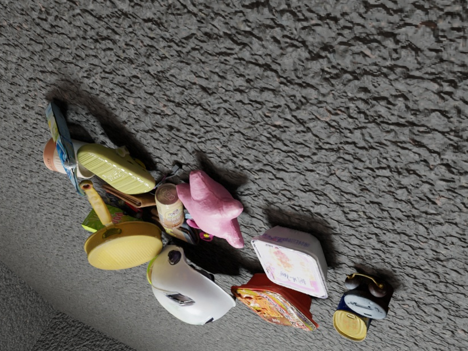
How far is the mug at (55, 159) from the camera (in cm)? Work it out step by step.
Edge pixels: (43, 161), (93, 173)
Physical size ~ 11.8 cm
Size in pixels = sqrt((93 - 43)**2 + (173 - 161)**2) = 51 px
Focal length ~ 520 px
Distance = focal length * physical size / size in pixels = 520 * 11.8 / 51 = 120.3 cm
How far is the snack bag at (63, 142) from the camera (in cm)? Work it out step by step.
Edge pixels: (50, 102), (80, 195)
Physical size ~ 20.2 cm
Size in pixels = sqrt((80 - 50)**2 + (195 - 102)**2) = 98 px
Distance = focal length * physical size / size in pixels = 520 * 20.2 / 98 = 107.2 cm
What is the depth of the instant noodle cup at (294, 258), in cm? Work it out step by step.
Edge pixels: (251, 244), (327, 269)
Physical size ~ 16.0 cm
Size in pixels = sqrt((327 - 251)**2 + (269 - 244)**2) = 80 px
Distance = focal length * physical size / size in pixels = 520 * 16.0 / 80 = 104.0 cm
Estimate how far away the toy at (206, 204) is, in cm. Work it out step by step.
Edge pixels: (177, 185), (243, 247)
Physical size ~ 18.1 cm
Size in pixels = sqrt((243 - 177)**2 + (247 - 185)**2) = 91 px
Distance = focal length * physical size / size in pixels = 520 * 18.1 / 91 = 103.4 cm
